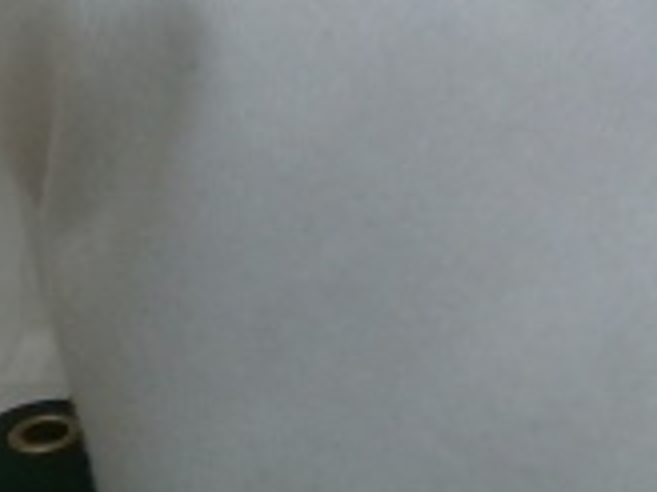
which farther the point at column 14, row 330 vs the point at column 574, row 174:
point at column 14, row 330
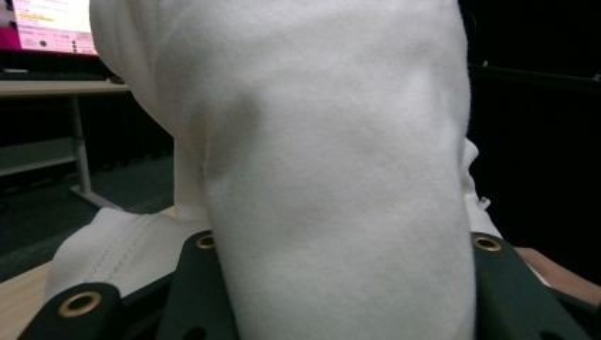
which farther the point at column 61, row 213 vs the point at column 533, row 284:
point at column 61, row 213
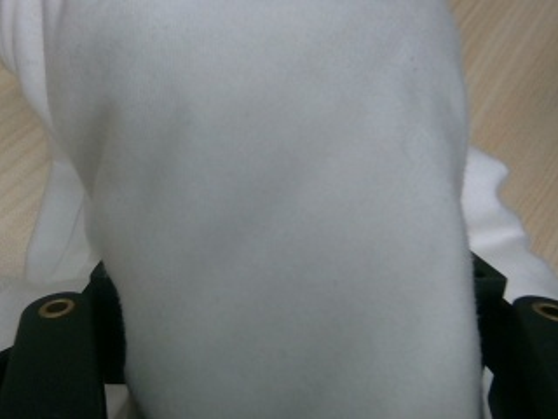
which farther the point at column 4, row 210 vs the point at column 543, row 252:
point at column 543, row 252
